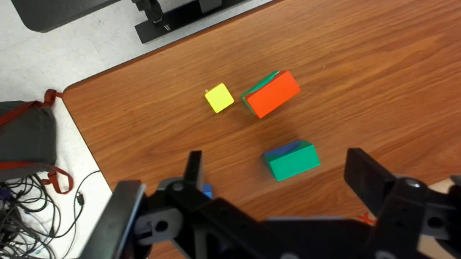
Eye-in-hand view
Q: Width of the red block please. In cm, please. Answer in a sentence.
A: That'd be about 3.1 cm.
Q: How big is the red block along its longest side (cm)? Tell me briefly.
A: 6.0 cm or so.
